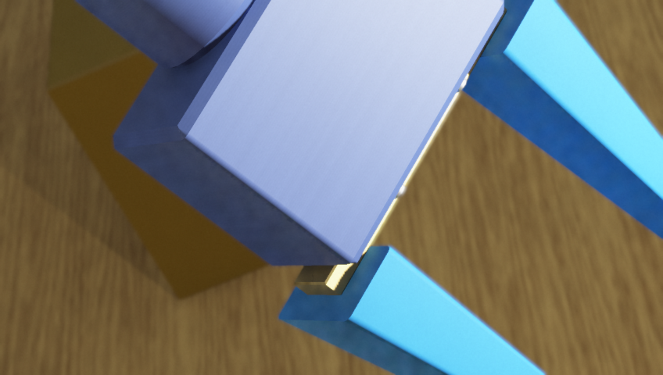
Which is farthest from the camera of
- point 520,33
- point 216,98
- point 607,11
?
point 607,11

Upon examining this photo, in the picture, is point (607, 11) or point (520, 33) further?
point (607, 11)

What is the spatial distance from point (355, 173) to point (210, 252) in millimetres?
2427

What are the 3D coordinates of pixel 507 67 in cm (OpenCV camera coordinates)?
(4.7, -3.2, 63.2)

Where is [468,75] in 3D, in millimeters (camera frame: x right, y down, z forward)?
(37, -30, 632)

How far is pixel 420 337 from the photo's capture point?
0.61 meters

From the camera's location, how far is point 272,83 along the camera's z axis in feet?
1.93

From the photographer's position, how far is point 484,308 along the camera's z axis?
2.79 metres

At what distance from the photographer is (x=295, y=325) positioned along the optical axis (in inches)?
24.96

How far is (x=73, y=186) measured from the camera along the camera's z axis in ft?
11.13

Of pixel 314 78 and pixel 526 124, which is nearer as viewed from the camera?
pixel 314 78

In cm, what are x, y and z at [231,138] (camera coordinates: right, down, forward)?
(-2.5, -1.2, 58.4)

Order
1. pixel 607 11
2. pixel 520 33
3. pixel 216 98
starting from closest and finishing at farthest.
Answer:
pixel 216 98
pixel 520 33
pixel 607 11

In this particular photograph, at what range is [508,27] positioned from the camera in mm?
632

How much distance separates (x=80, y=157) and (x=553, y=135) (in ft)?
9.26

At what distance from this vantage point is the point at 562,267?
278.8 centimetres

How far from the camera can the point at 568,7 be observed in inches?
125.97

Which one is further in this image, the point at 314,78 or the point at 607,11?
the point at 607,11

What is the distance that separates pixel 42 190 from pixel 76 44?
1.805 feet

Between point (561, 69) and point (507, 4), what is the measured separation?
24 mm

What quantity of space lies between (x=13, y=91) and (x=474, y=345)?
3.11 metres

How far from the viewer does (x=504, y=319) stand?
276.0 cm

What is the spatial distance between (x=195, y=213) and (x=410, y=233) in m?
0.27
